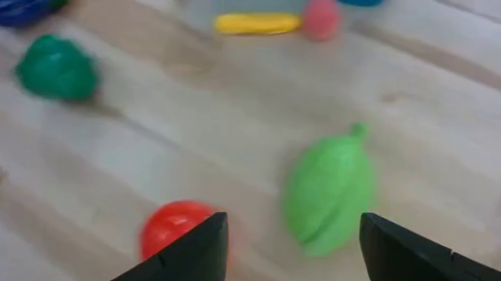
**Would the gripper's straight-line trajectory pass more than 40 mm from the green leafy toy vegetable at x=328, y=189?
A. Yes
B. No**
B. No

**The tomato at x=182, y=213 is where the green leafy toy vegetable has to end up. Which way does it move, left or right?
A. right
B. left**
B. left

